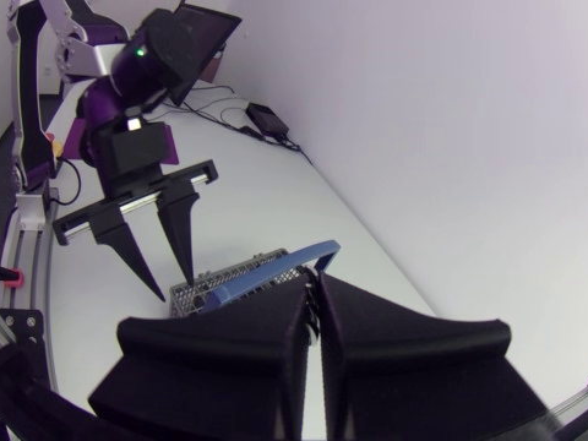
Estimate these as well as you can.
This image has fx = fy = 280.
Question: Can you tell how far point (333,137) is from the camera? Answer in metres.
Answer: 1.033 metres

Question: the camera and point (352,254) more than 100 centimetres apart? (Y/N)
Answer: N

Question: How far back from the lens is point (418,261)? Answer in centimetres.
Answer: 77.2 centimetres

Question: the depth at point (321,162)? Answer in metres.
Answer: 1.092 metres

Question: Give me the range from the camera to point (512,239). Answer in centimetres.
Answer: 54.6 centimetres

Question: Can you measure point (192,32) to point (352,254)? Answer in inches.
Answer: 40.4 inches

